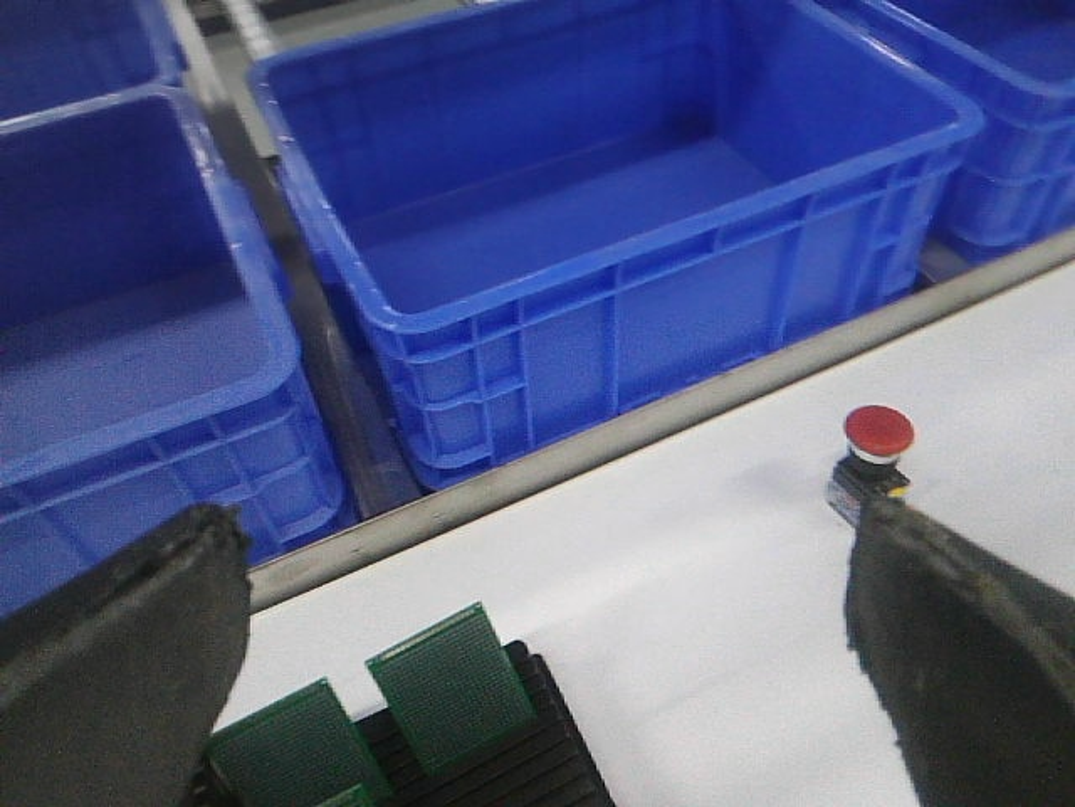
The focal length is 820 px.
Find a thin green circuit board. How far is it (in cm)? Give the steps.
Pixel: (449, 685)
Endpoints: (396, 719), (508, 661)
Apparent size = sqrt((508 - 396)^2 + (719 - 661)^2) = 126 px
Physical size ≈ 5.8 cm
Distance = focal length * physical size / apparent size = 820 * 5.8 / 126 = 37.7 cm
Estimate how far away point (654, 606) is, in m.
0.493
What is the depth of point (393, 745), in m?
0.418
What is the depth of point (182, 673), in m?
0.087
